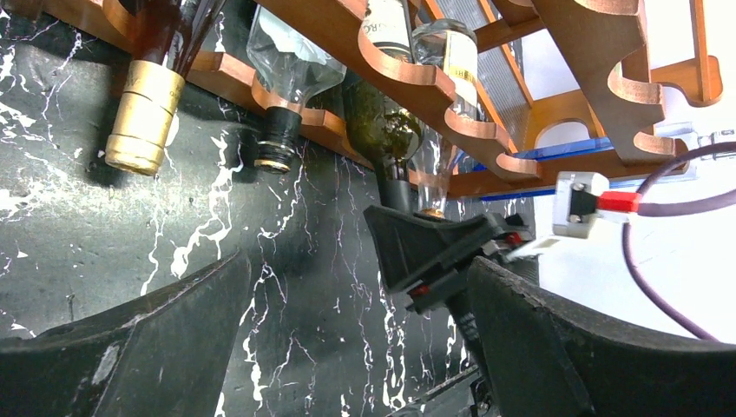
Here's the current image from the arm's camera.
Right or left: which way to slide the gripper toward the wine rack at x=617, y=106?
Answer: right
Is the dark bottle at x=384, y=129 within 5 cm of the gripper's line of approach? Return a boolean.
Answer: false
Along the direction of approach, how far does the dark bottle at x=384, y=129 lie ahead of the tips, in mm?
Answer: 172
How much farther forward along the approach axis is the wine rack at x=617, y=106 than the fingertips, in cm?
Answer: 13.1
